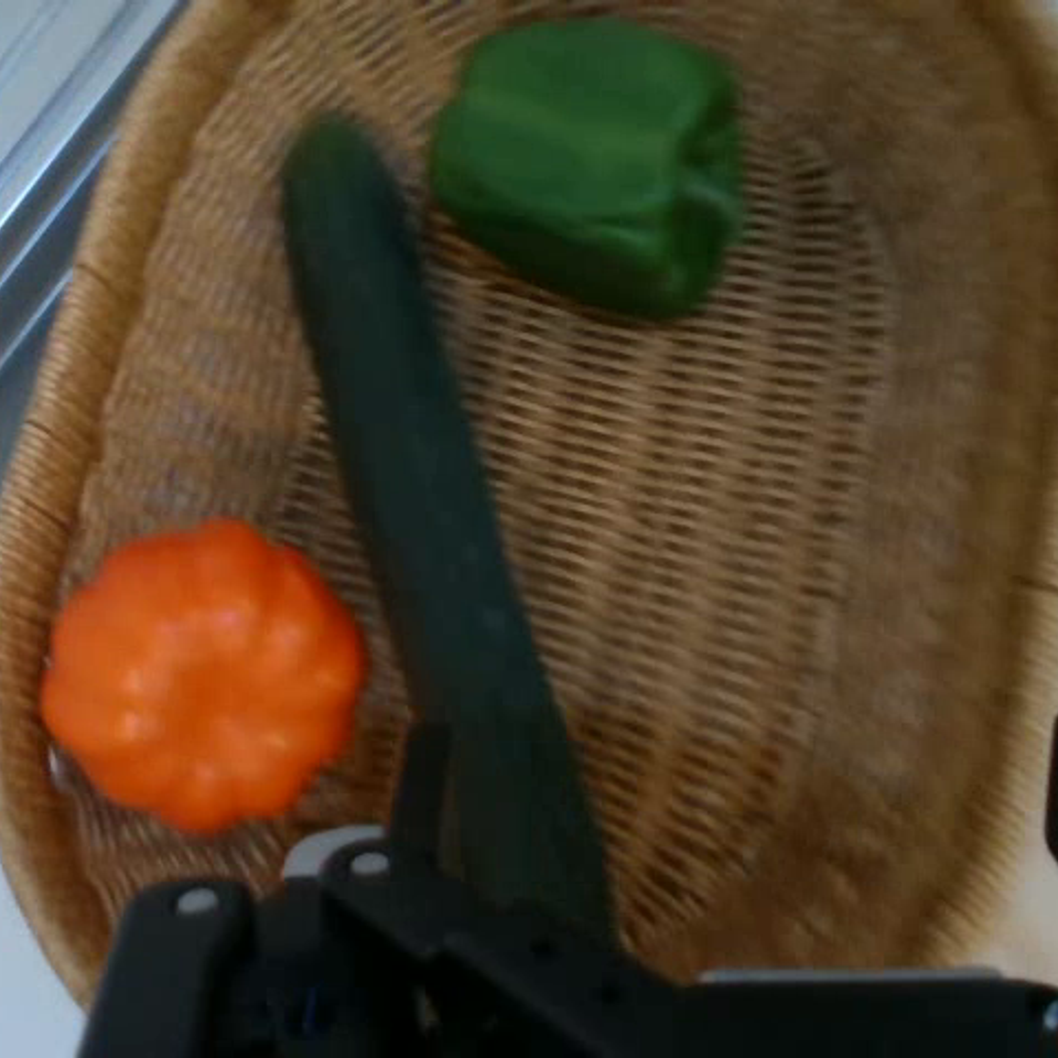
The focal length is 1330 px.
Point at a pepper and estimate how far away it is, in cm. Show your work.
Location: (598, 159)
Edges: (450, 98), (743, 215)
Span in pixels = sqrt((743 - 450)^2 + (215 - 98)^2) = 315 px
Actual span ≈ 8.6 cm
Depth = focal length * actual span / span in pixels = 1330 * 8.6 / 315 = 36.3 cm
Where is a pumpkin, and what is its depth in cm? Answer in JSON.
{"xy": [203, 671], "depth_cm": 33.3}
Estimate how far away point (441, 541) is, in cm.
33.8
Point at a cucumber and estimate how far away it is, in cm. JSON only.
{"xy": [422, 516], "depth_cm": 34.2}
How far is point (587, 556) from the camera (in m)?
0.387
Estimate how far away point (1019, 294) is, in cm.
33.1
